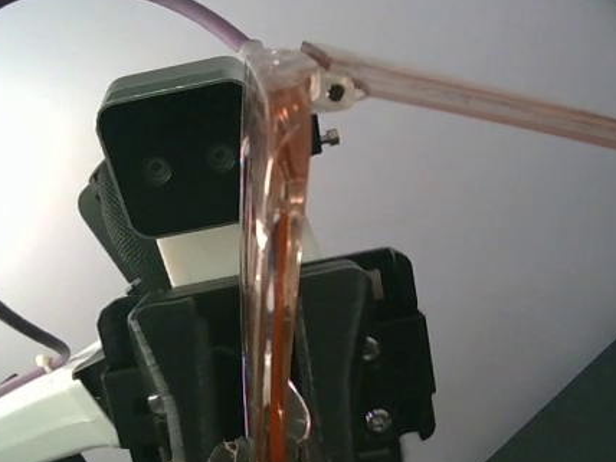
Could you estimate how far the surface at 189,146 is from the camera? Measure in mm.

About 153 mm.

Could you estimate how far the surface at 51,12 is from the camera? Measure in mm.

About 699 mm.

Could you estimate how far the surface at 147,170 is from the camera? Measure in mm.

About 154 mm.

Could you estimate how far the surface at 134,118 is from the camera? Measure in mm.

About 147 mm.

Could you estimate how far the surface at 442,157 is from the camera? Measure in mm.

About 752 mm.

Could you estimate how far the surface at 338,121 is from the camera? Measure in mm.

About 741 mm.

